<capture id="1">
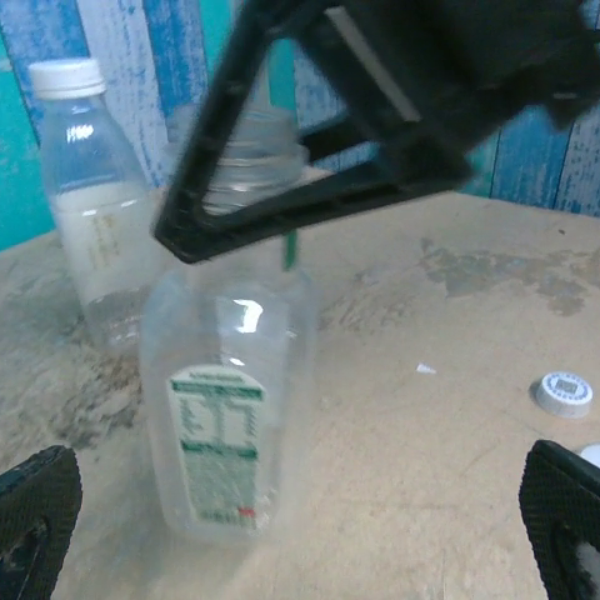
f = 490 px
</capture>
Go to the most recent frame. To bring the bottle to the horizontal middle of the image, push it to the right.
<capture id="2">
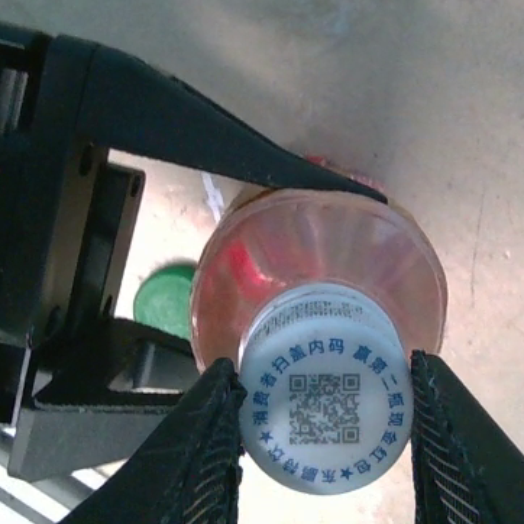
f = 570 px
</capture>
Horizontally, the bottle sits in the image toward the right.
